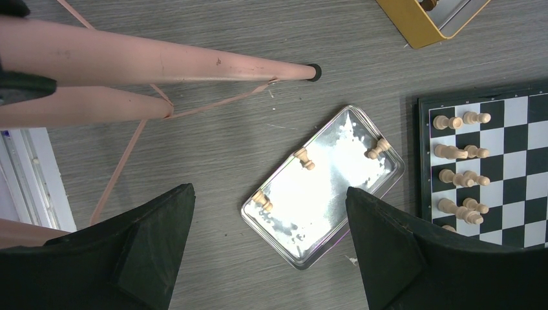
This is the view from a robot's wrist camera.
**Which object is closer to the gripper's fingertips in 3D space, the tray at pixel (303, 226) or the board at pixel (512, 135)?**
the tray

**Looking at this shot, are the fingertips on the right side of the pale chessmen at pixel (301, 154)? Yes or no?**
no

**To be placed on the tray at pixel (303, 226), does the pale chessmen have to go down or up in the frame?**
down

